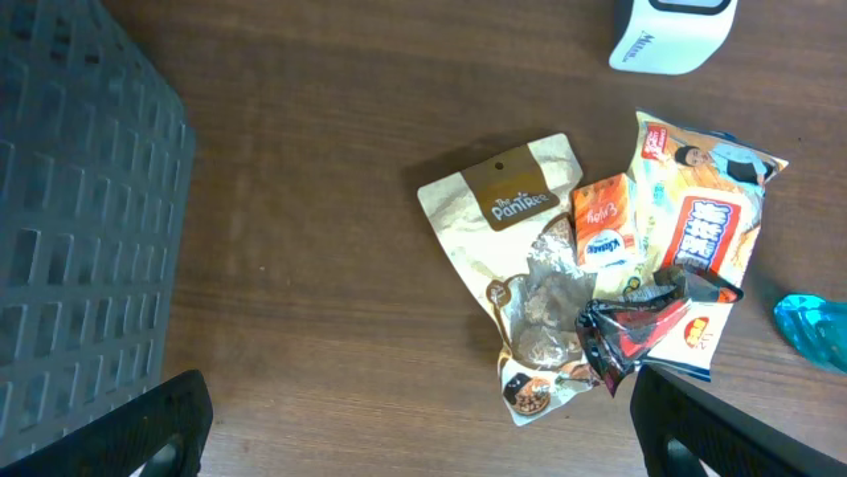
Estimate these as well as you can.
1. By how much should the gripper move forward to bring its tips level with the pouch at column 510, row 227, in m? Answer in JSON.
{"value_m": 0.261}
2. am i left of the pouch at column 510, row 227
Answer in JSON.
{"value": true}
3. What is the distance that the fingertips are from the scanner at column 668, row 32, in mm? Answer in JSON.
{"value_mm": 410}
